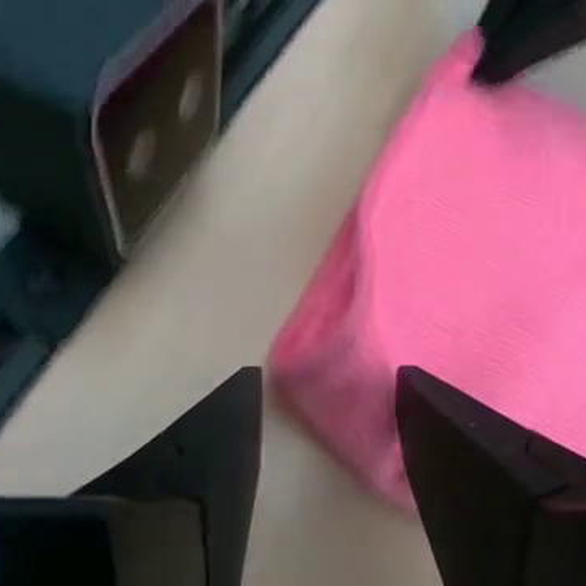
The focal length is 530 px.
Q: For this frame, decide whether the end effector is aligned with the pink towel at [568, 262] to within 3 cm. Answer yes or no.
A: No.
